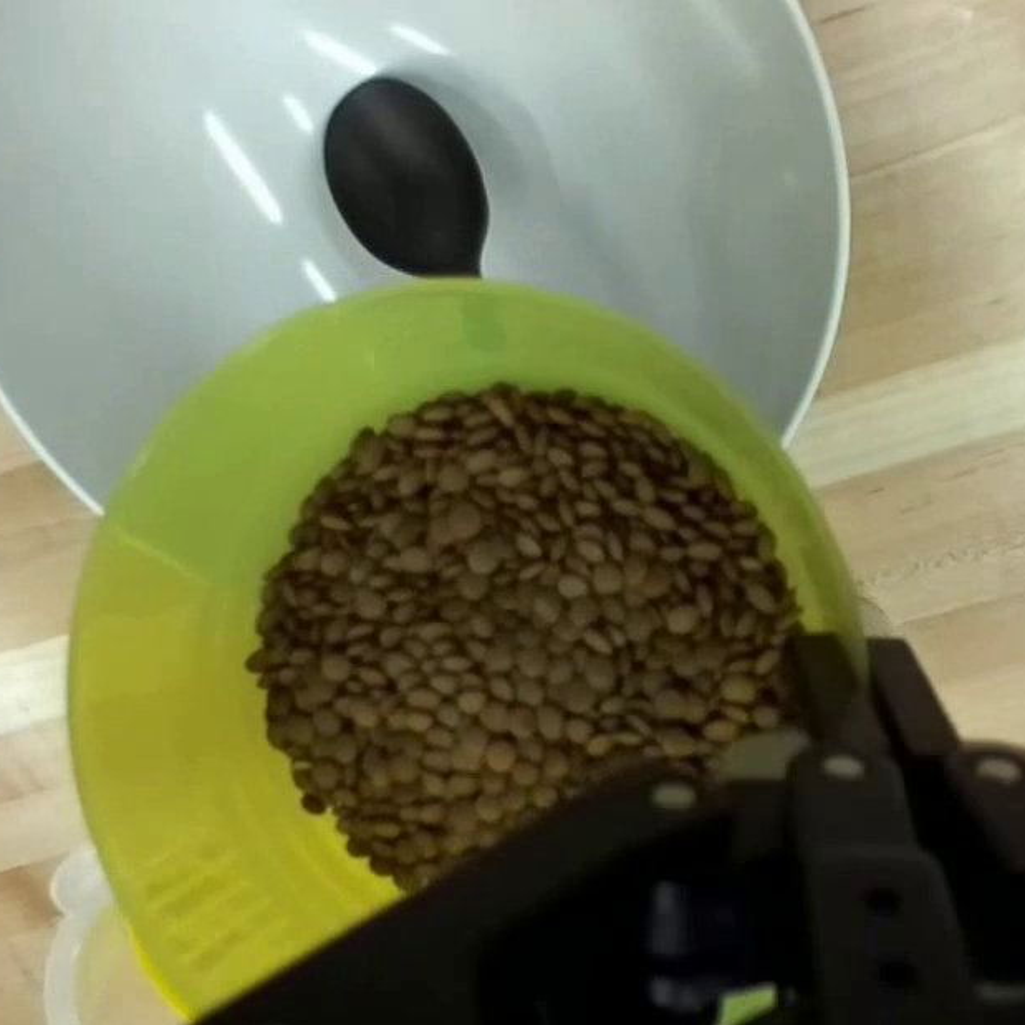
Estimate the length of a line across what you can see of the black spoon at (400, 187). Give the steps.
Actual size: about 3.5 cm
Edge pixels: (340, 213), (474, 156)
Apparent size = sqrt((474 - 340)^2 + (213 - 156)^2) = 146 px
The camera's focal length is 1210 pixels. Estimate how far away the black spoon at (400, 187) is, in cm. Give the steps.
Depth = focal length * actual size / apparent size = 1210 * 3.5 / 146 = 29.0 cm
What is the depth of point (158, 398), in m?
0.276
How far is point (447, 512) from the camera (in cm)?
20.6
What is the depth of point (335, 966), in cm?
9.5
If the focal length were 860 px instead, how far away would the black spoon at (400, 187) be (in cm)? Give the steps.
Depth = focal length * actual size / apparent size = 860 * 3.5 / 146 = 20.6 cm
